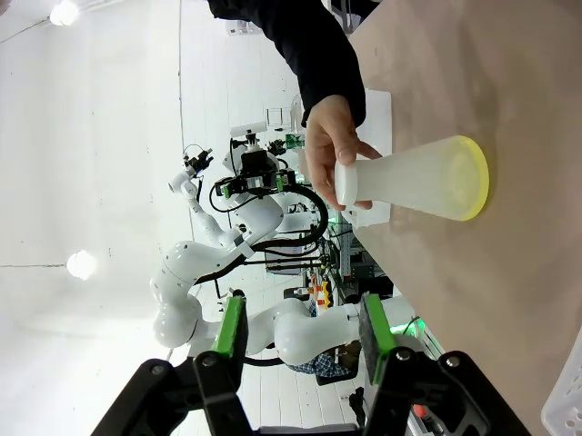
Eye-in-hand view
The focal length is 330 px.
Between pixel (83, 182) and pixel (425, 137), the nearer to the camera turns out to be pixel (425, 137).
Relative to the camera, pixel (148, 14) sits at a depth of 3.40m.
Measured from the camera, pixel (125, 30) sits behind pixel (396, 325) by 2.58m.
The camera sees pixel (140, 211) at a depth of 4.13m.
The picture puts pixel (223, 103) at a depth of 3.96m.
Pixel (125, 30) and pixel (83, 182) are 2.12m apart.
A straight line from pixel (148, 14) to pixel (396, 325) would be 4.52m long.
